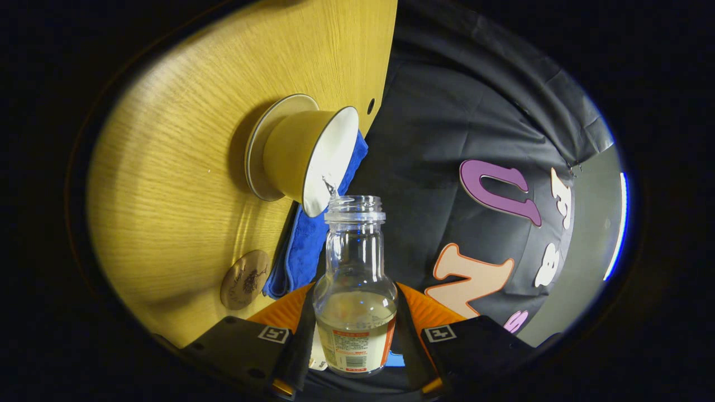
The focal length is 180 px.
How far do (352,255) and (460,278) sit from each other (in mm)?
488

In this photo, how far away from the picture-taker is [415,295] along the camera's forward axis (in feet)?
0.363

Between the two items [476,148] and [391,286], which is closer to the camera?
[391,286]

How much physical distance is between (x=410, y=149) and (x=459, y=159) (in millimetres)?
172

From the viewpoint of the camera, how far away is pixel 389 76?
0.474 metres

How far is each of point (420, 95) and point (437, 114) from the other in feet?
0.369

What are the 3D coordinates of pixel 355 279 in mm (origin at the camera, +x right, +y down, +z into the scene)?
(-2, 54, 106)

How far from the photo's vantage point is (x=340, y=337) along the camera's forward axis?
89 millimetres

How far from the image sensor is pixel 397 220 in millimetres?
498

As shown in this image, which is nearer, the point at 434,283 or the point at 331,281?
the point at 331,281

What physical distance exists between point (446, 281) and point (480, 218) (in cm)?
24.4

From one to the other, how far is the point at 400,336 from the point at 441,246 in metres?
0.440

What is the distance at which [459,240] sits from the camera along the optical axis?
1.512ft

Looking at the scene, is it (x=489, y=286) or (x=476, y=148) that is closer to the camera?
(x=489, y=286)

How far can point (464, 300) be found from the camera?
1.339 ft

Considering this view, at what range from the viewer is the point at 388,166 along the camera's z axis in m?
0.534

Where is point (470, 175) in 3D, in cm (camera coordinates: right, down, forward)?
(35.9, -11.0, 48.6)

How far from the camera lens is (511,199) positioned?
0.406 m

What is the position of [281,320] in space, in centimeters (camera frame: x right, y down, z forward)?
(-4.5, 7.6, 7.6)

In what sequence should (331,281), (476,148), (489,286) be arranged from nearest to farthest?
(331,281) < (489,286) < (476,148)

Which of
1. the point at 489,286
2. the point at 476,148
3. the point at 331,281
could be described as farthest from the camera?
the point at 476,148

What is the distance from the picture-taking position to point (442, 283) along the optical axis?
0.432 metres

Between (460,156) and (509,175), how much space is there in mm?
226
